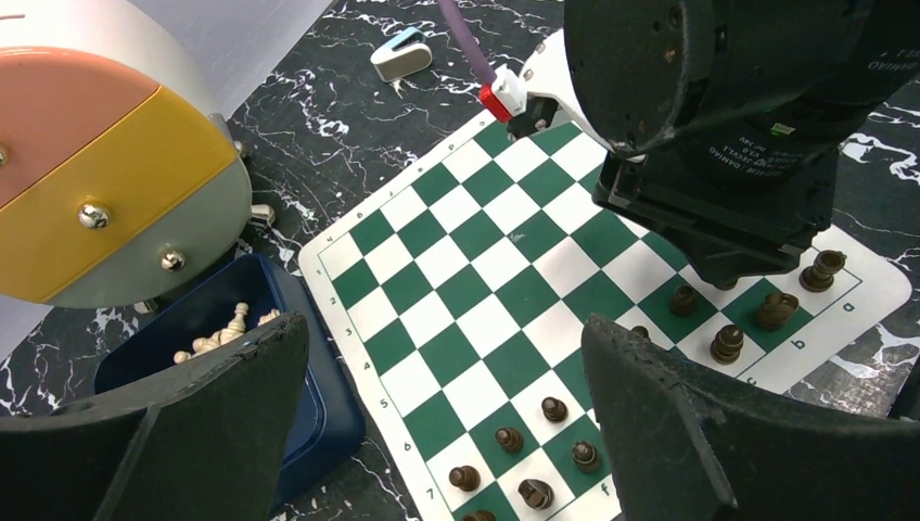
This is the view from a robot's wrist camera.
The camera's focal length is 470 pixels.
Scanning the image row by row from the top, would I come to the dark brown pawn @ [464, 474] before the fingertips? No.
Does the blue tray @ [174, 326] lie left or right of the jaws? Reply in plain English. It's left for the blue tray.
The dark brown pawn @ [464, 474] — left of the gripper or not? no
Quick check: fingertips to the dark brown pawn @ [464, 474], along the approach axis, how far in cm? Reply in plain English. 0.7 centimetres in the pointing direction.
